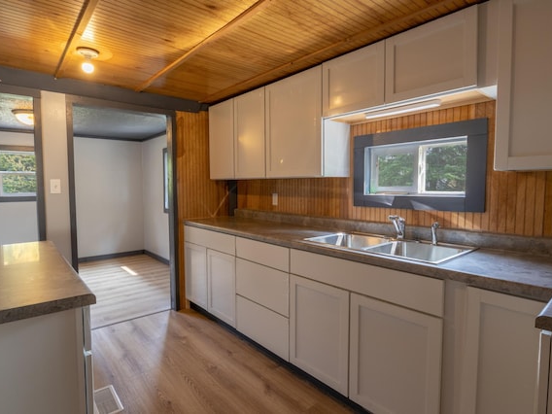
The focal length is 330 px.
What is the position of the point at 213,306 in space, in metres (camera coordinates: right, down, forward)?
(-0.58, 0.91, 2.98)

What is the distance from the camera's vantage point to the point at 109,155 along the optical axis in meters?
5.58

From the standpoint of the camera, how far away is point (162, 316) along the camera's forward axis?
3.20 m

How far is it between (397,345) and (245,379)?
3.55 ft

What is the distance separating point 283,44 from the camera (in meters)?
2.08

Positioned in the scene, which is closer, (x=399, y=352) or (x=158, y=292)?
(x=399, y=352)

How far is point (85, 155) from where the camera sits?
17.6ft

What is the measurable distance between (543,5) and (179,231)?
3076 millimetres

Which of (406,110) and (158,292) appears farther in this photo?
(158,292)

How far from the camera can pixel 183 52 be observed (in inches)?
86.2

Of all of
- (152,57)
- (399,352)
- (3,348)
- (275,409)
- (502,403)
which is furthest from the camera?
(152,57)

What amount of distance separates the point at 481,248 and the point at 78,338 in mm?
1976

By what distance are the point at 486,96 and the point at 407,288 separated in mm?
1104

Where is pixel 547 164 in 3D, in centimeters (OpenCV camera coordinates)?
(112, -17, 139)

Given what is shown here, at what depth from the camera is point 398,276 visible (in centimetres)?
157

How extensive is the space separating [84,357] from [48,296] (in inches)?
9.6

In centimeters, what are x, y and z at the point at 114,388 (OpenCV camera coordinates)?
(-104, 116, 206)

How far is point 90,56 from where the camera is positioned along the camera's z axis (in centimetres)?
210

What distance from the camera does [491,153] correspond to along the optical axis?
1834mm

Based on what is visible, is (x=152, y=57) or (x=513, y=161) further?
(x=152, y=57)

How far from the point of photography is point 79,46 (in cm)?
200

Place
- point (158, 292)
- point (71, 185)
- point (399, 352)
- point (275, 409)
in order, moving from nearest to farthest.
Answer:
point (399, 352)
point (275, 409)
point (71, 185)
point (158, 292)

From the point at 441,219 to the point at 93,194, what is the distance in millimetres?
5363
